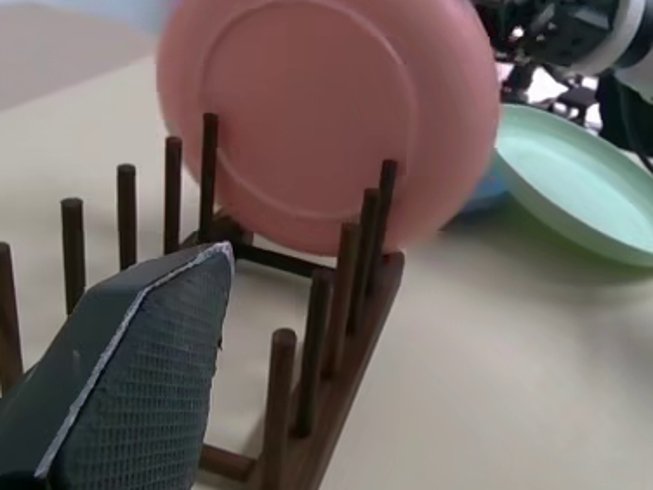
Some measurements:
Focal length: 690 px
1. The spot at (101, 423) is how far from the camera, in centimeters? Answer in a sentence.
The estimated depth of the spot at (101, 423) from the camera is 6.7cm.
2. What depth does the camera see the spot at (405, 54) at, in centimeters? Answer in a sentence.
Measured from the camera, the spot at (405, 54) is 30.5cm away.
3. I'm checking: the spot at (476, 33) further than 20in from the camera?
no
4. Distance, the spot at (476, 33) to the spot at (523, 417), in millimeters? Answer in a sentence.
In the real scene, the spot at (476, 33) and the spot at (523, 417) are separated by 182mm, point to point.
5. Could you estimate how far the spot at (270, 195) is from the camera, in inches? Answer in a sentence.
The range from the camera to the spot at (270, 195) is 14.4in.
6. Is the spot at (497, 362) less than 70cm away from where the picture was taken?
yes
